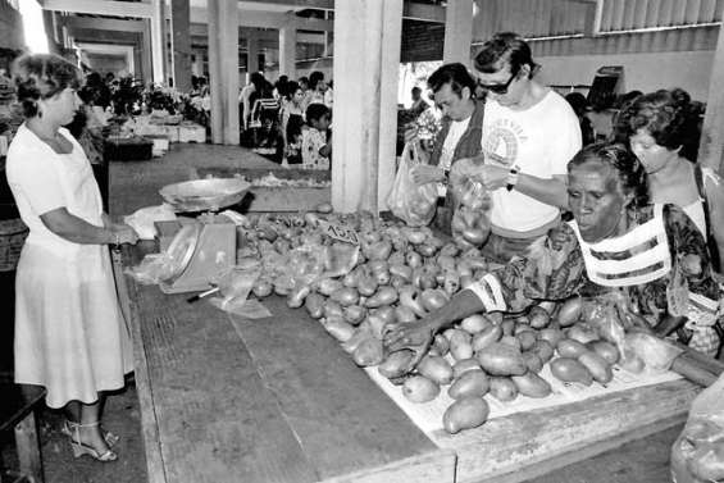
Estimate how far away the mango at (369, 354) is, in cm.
164.3
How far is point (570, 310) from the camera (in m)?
1.899
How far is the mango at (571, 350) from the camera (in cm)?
168.8
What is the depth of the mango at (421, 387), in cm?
147.3
